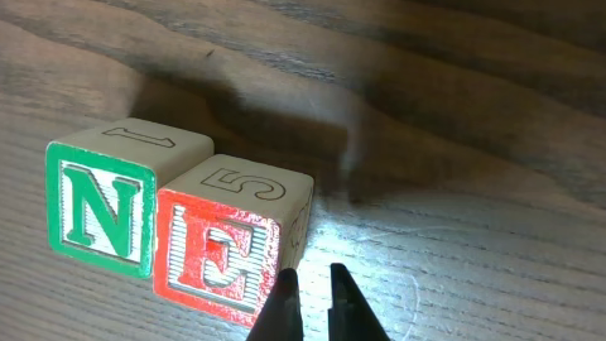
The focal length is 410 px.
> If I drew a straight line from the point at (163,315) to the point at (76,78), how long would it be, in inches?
3.2 in
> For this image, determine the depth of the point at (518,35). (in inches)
3.6 in
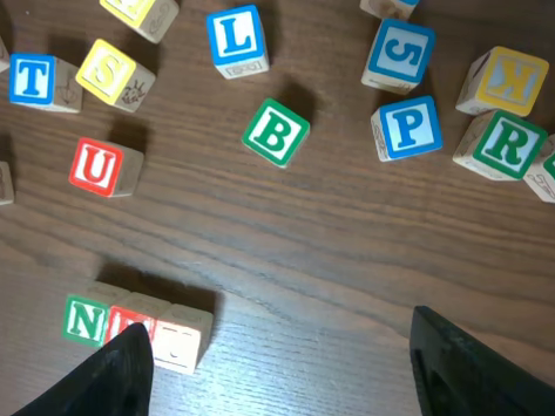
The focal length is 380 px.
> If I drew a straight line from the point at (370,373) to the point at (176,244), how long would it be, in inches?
6.2 in
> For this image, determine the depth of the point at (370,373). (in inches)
10.1 in
